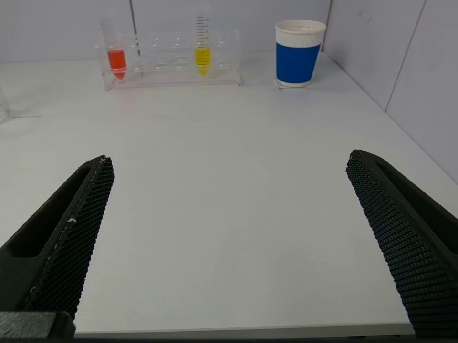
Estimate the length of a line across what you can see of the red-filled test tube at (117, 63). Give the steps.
Physical size ≈ 4.9 cm
Edges: (115, 49), (120, 79)
Size in the image = sqrt((120 - 115)^2 + (79 - 49)^2) = 30 px
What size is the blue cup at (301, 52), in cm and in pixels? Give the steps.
Physical size ≈ 10.7 cm
Edges: (301, 20), (301, 86)
Size in the image = 86 - 20 = 66 px
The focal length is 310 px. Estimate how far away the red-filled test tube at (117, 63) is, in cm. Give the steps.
Depth = focal length * physical size / size in the image = 310 * 4.9 / 30 = 50.6 cm
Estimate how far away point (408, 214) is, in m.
0.086
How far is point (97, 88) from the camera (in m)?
0.541
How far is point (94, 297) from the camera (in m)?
0.231
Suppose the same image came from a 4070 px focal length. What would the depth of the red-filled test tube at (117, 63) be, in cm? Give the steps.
Depth = focal length * physical size / size in the image = 4070 * 4.9 / 30 = 664.8 cm
